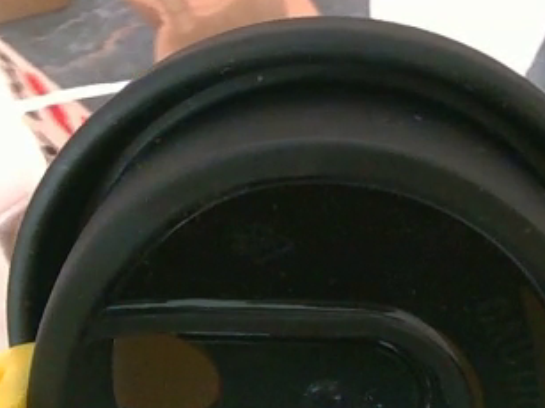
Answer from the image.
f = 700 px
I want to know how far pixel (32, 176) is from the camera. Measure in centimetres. 27 cm
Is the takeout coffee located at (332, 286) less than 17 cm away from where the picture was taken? Yes
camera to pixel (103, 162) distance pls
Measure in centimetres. 9 cm
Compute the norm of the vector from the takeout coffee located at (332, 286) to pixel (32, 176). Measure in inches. 9 in
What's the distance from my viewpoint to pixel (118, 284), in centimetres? 8 cm
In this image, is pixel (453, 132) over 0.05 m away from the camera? Yes
